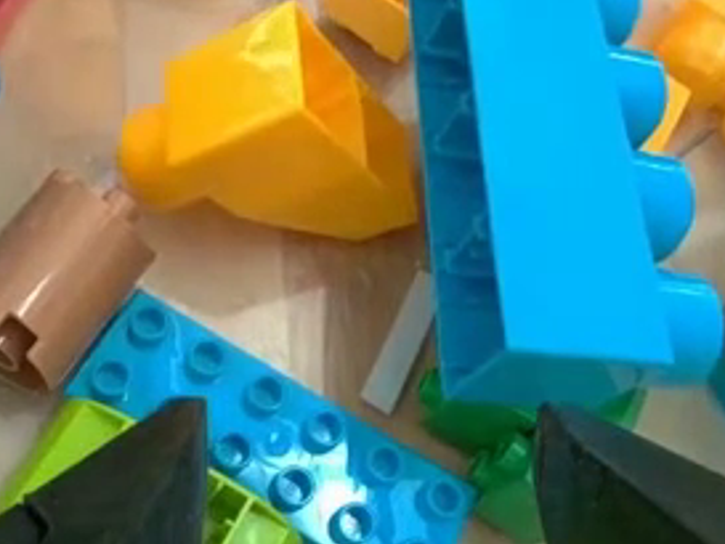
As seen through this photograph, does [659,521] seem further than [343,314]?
No

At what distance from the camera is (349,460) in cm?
20.4

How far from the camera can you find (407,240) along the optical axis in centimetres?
25.5

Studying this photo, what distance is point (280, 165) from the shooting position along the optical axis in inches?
8.29

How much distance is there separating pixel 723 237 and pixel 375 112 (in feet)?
0.449

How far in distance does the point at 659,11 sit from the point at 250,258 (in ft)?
0.652

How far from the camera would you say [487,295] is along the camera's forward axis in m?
0.185

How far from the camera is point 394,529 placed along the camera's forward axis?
7.89 inches

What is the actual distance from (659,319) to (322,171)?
86 millimetres

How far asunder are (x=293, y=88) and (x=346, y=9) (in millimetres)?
81

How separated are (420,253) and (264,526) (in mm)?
102

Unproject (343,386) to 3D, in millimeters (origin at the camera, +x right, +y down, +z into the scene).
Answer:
(-6, 30, 227)

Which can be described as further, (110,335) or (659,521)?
(110,335)

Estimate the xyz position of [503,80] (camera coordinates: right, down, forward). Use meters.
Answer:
(0.031, -0.044, 0.201)

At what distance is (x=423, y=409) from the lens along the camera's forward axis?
0.229m

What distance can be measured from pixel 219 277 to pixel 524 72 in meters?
0.093

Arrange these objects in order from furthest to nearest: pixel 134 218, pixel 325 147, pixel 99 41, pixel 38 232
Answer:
pixel 99 41, pixel 134 218, pixel 325 147, pixel 38 232

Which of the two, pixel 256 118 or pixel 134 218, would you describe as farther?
pixel 134 218

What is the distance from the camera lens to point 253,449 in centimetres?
19.8

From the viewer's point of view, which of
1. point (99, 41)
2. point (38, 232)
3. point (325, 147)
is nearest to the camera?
point (38, 232)

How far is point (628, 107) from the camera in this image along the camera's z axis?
21.8 centimetres

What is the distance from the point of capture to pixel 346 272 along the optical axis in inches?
9.59

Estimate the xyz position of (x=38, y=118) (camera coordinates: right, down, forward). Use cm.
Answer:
(-9.1, -4.3, 23.4)
